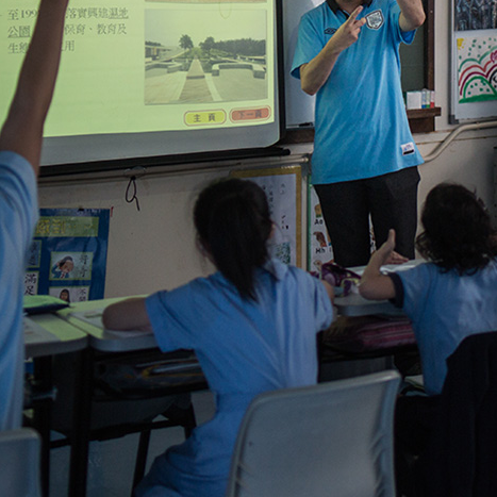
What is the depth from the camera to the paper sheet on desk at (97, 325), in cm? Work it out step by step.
Edge pixels: (68, 313), (150, 334)
True span parallel to the image plane ≈ 20.3 cm
Apparent span = √((150 - 68)² + (334 - 313)²) = 85 px
Focal length ≈ 1120 px
Depth = focal length · true span / apparent span = 1120 · 20.3 / 85 = 267.5 cm
